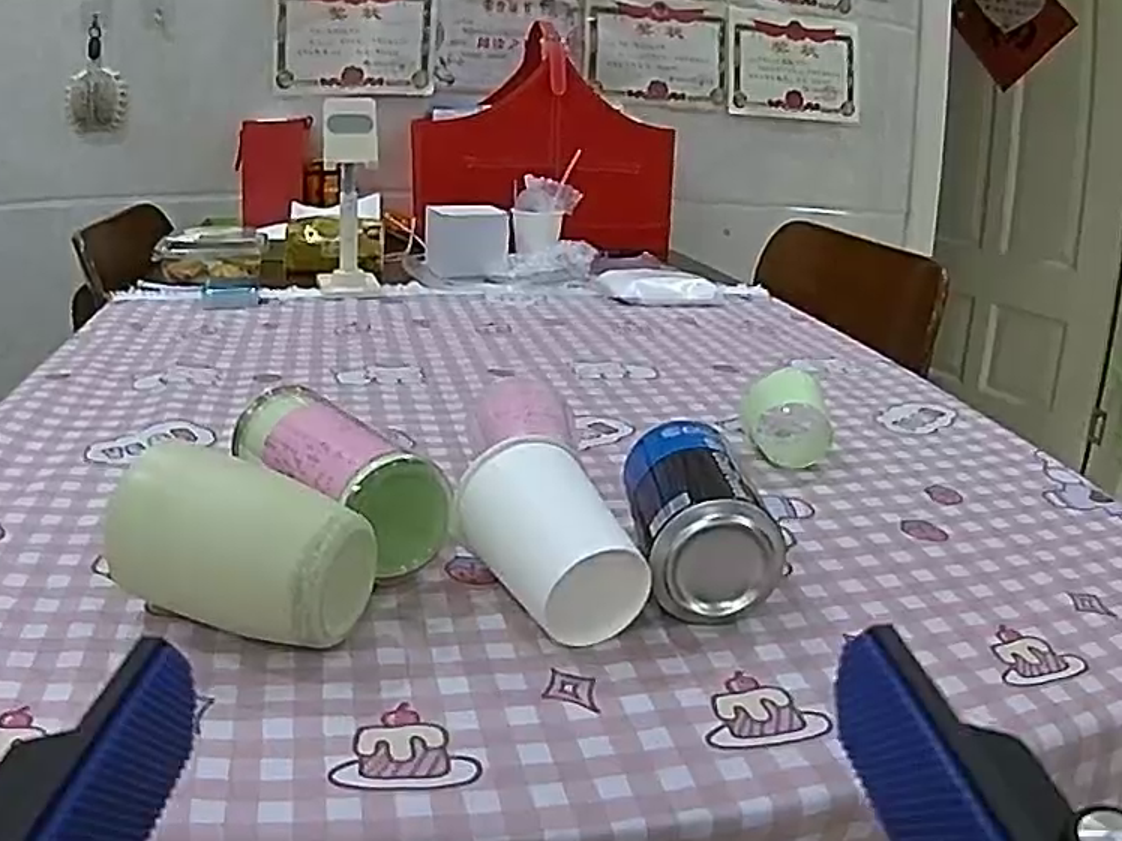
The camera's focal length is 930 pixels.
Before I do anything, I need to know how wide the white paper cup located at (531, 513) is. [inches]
About 2.3 in across.
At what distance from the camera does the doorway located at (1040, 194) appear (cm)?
Roughly 228.7 cm.
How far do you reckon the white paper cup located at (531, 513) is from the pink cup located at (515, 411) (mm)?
Around 141 mm, point to point.
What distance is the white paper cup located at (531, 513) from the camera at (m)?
I'd say 0.417 m.
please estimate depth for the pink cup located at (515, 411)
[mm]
Roughly 550 mm.
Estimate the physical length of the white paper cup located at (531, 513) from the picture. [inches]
I make the white paper cup located at (531, 513) about 4.3 in.
